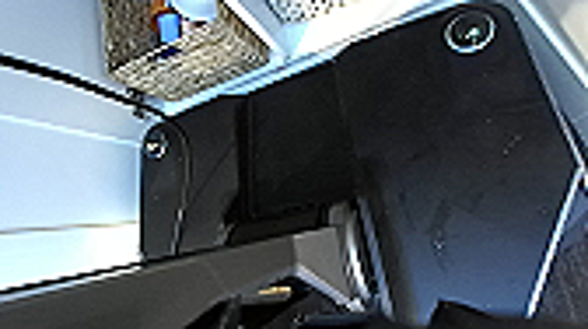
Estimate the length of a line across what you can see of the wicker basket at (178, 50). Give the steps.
Actual span ~ 37.0 cm
Endpoints: (106, 50), (267, 50)
Span in the image = 267 - 106 = 161 px
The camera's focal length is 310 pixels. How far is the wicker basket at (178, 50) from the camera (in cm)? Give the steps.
Distance from the camera = focal length * actual span / span in the image = 310 * 37.0 / 161 = 71.2 cm
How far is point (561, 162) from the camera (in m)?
0.326
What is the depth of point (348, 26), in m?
0.674
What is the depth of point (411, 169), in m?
0.390
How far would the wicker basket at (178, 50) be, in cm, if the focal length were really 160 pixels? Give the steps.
Distance from the camera = focal length * actual span / span in the image = 160 * 37.0 / 161 = 36.8 cm
